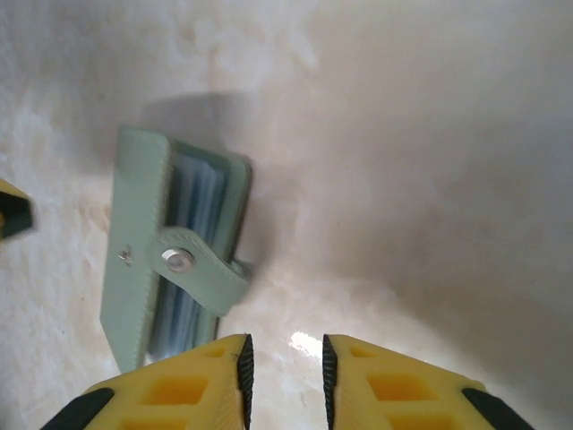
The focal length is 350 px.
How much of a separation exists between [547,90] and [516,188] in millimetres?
24

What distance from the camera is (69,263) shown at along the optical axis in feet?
0.835

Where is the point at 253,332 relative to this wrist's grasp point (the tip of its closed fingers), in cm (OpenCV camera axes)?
(-1.4, 1.2, 5.2)

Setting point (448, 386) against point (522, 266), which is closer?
point (448, 386)

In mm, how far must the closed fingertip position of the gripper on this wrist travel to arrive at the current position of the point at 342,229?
44

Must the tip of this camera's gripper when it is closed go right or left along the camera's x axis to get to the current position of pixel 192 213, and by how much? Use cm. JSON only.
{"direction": "left", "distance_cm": 3.8}

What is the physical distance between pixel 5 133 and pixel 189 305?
1.017ft

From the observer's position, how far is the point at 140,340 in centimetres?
13.5

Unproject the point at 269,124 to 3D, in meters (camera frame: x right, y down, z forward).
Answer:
(-0.007, -0.036, 0.135)

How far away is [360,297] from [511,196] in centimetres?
5.3

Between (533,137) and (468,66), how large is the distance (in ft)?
0.082

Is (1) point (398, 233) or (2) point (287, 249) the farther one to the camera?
(2) point (287, 249)

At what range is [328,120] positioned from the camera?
119 mm

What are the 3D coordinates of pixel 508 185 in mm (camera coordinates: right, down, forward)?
(57, -8, 89)

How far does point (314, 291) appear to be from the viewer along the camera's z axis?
12.6 cm

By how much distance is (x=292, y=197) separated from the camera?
13.0 centimetres

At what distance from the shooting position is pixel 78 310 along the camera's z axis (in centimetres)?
24.9

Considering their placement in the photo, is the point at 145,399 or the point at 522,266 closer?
the point at 145,399

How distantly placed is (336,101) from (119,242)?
0.367 feet

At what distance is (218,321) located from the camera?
0.158 m

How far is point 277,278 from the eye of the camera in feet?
0.447

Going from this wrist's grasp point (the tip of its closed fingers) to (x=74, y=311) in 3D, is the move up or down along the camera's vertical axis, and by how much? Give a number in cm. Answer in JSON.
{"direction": "down", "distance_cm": 3.1}

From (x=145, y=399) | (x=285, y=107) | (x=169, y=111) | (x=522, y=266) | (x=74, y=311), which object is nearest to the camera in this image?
(x=145, y=399)

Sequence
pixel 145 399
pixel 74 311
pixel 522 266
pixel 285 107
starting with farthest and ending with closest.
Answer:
pixel 74 311 > pixel 285 107 > pixel 522 266 > pixel 145 399

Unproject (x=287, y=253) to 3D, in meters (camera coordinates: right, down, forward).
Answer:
(0.000, 0.013, 0.132)

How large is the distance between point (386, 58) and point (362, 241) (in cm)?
5.7

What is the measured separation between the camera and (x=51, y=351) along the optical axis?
0.935ft
